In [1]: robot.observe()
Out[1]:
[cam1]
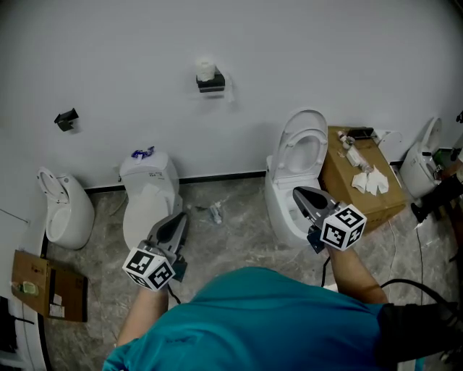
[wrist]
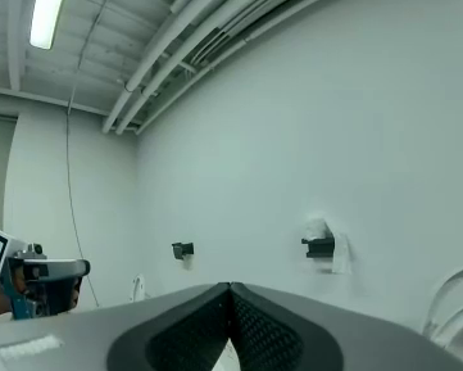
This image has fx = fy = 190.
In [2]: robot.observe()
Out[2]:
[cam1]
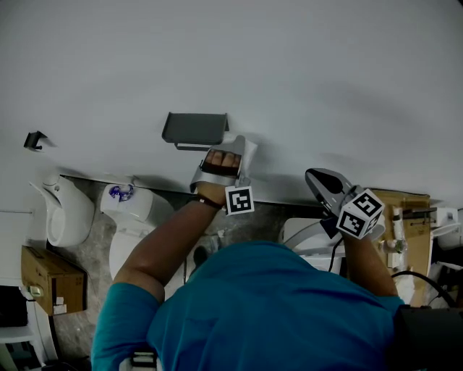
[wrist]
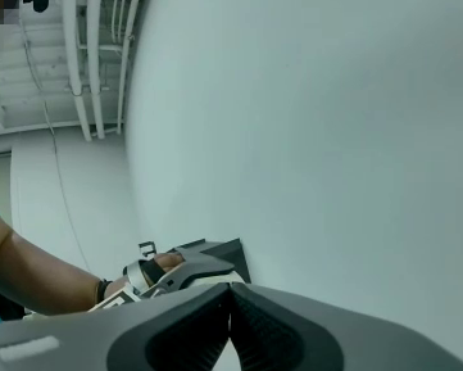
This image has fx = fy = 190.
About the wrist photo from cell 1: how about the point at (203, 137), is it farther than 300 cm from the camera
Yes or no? No.
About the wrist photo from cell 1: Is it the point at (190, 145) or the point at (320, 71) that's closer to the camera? The point at (320, 71).
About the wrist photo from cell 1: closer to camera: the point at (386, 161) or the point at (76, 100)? The point at (386, 161).
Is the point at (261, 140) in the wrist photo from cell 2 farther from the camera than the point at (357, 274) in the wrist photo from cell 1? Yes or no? No.
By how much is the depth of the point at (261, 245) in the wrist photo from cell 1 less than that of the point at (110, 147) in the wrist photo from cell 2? 123.1 cm.
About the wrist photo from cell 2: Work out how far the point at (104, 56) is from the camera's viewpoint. 146.5 cm.
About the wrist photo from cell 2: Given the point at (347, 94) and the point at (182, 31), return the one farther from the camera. The point at (182, 31).
